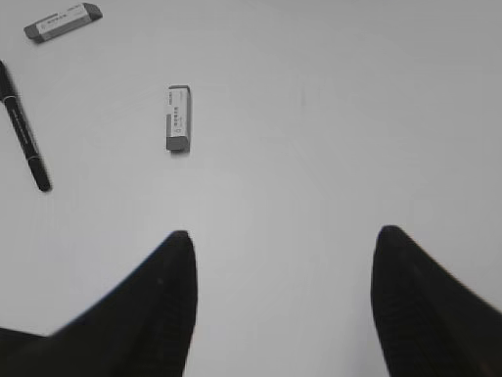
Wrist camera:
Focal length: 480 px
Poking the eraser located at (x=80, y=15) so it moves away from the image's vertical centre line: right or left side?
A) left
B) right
B)
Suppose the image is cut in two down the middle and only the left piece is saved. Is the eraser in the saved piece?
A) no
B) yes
B)
